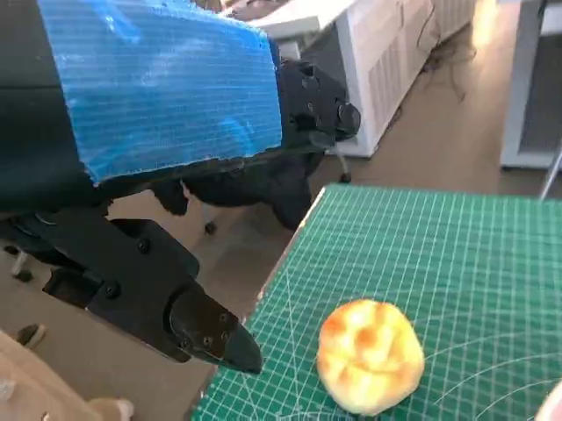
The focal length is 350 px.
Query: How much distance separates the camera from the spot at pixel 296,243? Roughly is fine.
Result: Around 40 cm.
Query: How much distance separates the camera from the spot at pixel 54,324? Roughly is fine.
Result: Around 149 cm.
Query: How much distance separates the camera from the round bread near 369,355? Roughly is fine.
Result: Around 23 cm.
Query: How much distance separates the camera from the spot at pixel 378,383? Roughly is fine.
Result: Around 23 cm.
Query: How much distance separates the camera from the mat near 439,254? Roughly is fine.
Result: Around 33 cm.
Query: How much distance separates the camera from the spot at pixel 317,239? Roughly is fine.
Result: Around 39 cm.
